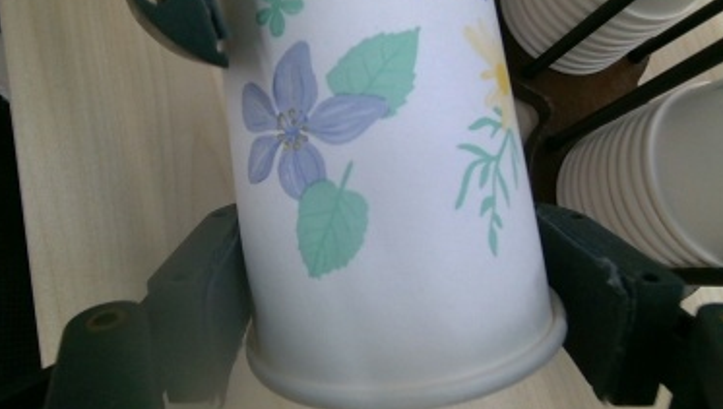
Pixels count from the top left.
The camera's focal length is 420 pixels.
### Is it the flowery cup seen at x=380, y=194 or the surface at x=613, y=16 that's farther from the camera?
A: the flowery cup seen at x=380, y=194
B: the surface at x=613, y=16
B: the surface at x=613, y=16

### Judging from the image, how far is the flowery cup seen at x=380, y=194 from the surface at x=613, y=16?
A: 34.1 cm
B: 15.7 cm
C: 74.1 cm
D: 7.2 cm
B: 15.7 cm

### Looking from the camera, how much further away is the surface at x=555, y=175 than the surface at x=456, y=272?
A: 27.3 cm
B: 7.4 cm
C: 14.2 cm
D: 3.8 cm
C: 14.2 cm

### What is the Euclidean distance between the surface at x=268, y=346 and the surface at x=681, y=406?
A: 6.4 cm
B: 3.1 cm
A: 6.4 cm

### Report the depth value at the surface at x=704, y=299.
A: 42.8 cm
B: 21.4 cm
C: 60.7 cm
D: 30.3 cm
B: 21.4 cm

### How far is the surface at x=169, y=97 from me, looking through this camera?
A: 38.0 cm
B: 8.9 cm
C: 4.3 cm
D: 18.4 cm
D: 18.4 cm

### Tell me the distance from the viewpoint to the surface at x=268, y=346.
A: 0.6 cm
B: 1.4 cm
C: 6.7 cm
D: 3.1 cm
C: 6.7 cm

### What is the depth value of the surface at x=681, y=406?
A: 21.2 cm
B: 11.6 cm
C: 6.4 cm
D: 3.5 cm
C: 6.4 cm

